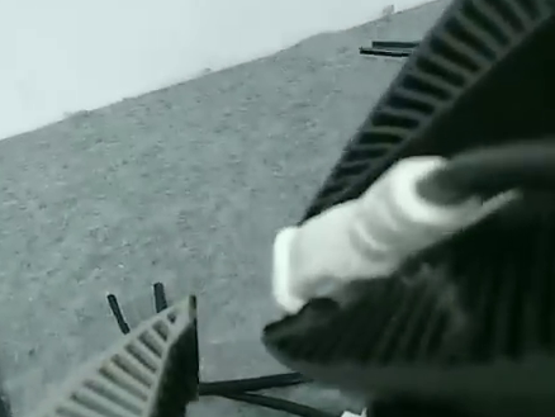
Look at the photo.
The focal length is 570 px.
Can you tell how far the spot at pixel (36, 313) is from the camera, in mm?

299 mm

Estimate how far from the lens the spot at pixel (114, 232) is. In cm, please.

34.6 cm

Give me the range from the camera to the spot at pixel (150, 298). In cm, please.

30.1 cm

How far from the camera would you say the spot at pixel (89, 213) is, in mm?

363 mm

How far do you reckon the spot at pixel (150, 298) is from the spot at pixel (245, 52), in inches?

11.3 in

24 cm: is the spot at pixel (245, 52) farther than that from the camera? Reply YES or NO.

YES

